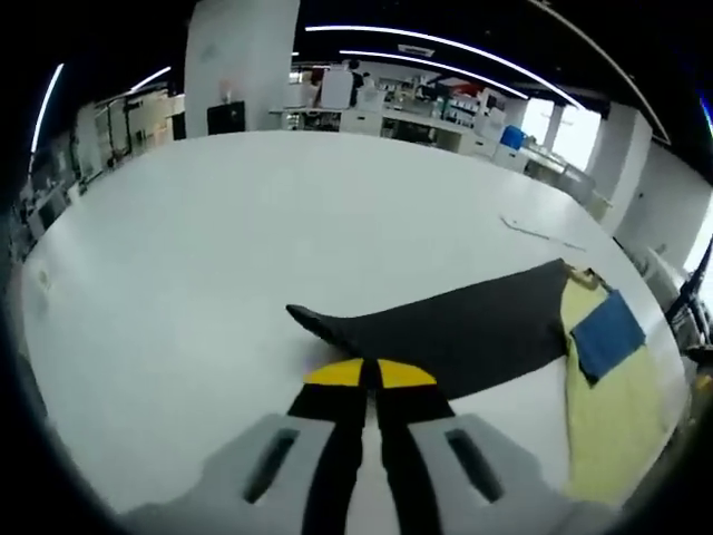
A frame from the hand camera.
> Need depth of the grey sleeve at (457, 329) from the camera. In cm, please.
21.7
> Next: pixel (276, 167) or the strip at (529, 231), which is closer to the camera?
strip at (529, 231)
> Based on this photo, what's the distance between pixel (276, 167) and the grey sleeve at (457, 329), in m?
0.522
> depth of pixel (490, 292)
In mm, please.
264
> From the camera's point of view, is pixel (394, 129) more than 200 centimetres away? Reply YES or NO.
YES
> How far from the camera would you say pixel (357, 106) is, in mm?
1950
